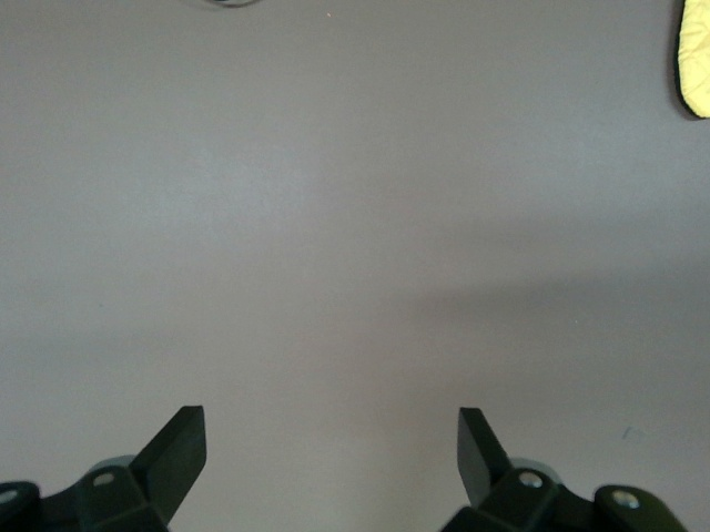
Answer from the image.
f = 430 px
Operator: Which is closer to where the photo was taken from, point 414,96 or point 590,507?
Robot: It's point 590,507.
Operator: Which is closer to where the photo was taken from, point 466,216 or point 145,479?
Robot: It's point 145,479.
Operator: What's the z-distance of point 569,104 from the camera, in centimetres?
Robot: The depth is 53.5 centimetres.
Operator: For this image, determine the depth of point 625,296. Answer in centimetres.
Robot: I'd estimate 56.9 centimetres.
Operator: How far from the camera would you say point 476,153 is, in centimetres?
Robot: I'd say 54.8 centimetres.
